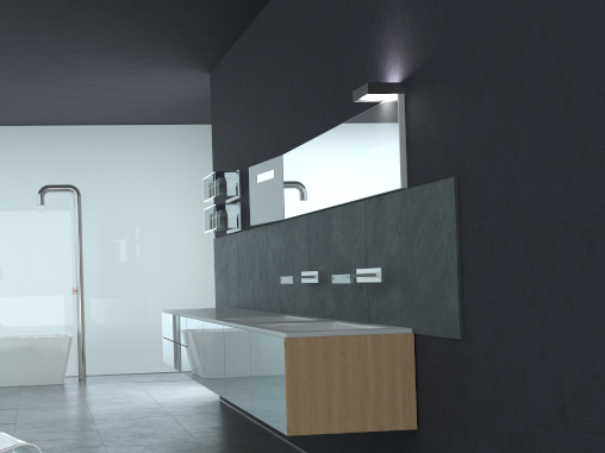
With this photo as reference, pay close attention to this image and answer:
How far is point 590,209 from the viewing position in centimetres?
412

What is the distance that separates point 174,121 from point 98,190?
155 centimetres

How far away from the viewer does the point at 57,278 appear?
15.4m

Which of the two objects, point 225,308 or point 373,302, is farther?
point 225,308

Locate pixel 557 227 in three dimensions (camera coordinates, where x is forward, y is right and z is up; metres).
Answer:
(4.36, 1.01, -0.01)

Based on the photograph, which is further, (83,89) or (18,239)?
(18,239)

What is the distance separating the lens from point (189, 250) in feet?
52.4

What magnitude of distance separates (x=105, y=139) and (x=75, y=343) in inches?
122

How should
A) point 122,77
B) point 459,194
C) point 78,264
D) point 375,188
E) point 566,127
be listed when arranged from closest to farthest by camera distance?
point 566,127, point 459,194, point 375,188, point 122,77, point 78,264

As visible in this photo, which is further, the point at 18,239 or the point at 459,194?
the point at 18,239

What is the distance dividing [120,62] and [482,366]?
24.1 feet

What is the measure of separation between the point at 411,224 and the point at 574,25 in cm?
190

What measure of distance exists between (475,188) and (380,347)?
119 cm

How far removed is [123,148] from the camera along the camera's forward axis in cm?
1579

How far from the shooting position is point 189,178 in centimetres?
1603

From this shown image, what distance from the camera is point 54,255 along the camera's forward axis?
50.7 feet

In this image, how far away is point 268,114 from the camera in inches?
368

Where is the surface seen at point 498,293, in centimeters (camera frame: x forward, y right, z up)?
(490, 88, -30)

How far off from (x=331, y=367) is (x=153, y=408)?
5.97 meters

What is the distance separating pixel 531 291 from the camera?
458 cm

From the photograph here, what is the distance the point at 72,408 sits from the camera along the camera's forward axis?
1148cm

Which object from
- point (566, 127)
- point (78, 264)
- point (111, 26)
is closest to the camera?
point (566, 127)

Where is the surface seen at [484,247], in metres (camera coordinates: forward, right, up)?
(5.04, 0.84, -0.10)
